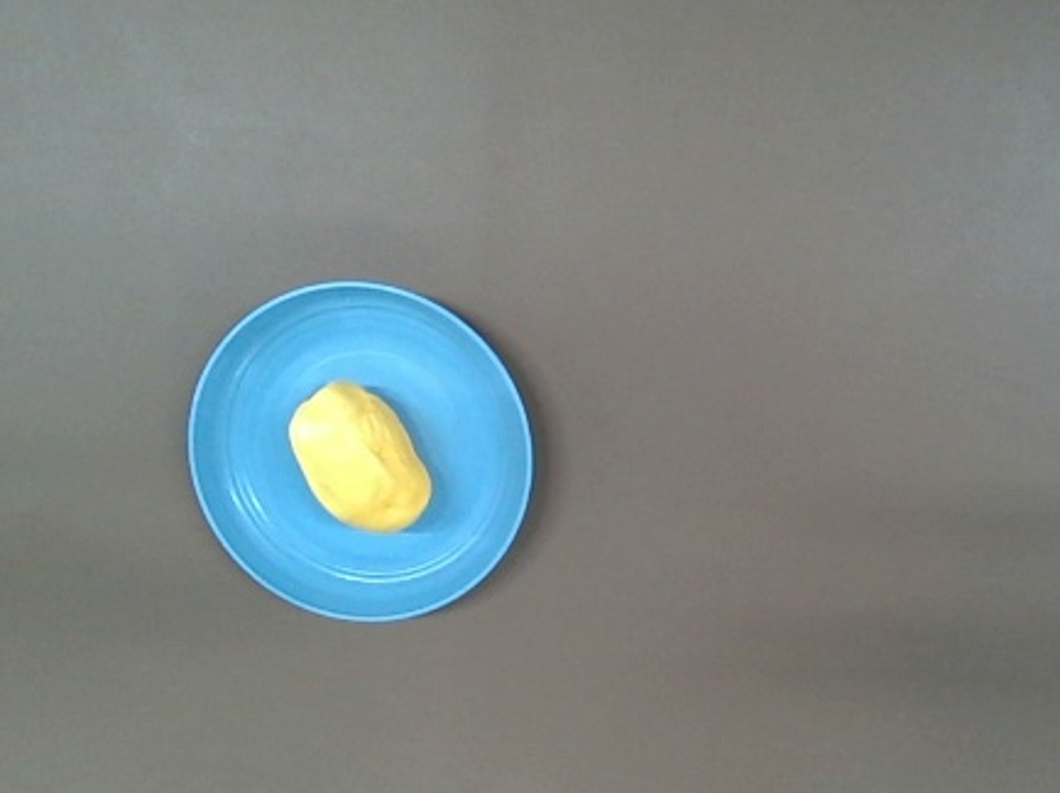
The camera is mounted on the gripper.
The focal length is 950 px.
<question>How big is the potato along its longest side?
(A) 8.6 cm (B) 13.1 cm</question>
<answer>(A)</answer>
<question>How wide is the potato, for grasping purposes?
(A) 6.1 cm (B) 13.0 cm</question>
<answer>(A)</answer>
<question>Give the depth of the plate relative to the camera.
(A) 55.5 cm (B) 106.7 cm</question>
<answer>(A)</answer>
